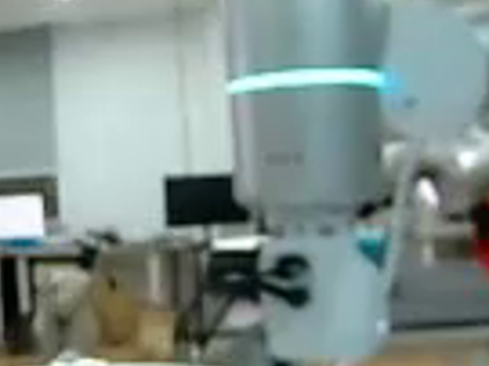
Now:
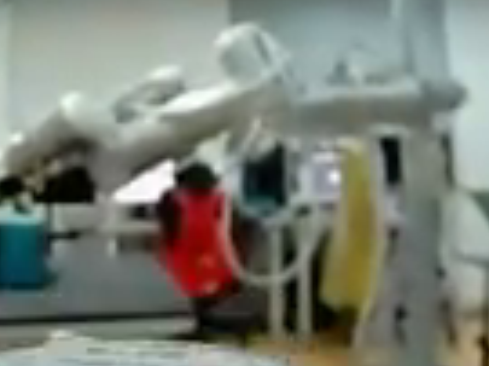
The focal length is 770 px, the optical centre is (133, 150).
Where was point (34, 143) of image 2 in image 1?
[388, 171]
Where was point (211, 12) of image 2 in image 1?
out of view
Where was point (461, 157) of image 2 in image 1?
out of view
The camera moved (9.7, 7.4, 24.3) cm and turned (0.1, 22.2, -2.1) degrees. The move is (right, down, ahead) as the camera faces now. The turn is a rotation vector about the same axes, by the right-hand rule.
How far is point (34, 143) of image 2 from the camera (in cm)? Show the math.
Same point in image 1: (388, 171)
Lens distortion: too large to triangulate
Depth: about 160.5 cm
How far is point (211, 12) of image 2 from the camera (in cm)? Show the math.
Same point in image 1: out of view, so can't triangulate
Depth: about 529.3 cm
